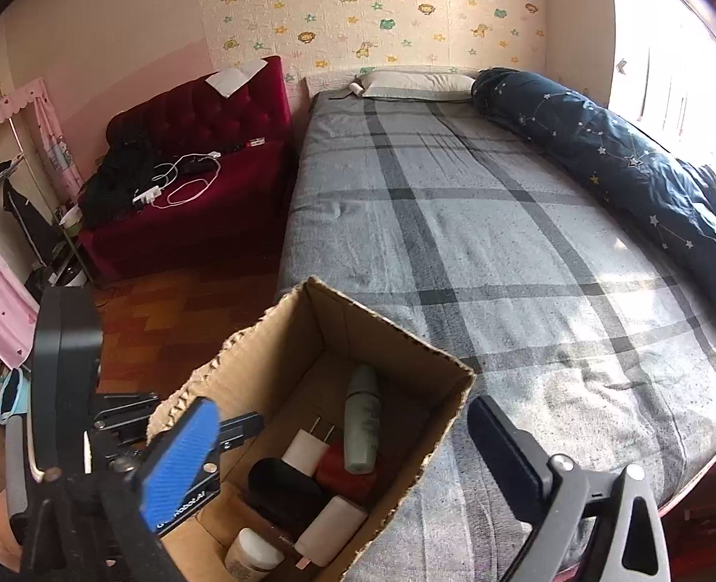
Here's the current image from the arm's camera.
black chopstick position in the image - no black chopstick in view
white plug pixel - (303,450)
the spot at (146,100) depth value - 132.1 cm
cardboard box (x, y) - (351,344)
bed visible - 1
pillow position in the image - (415,85)
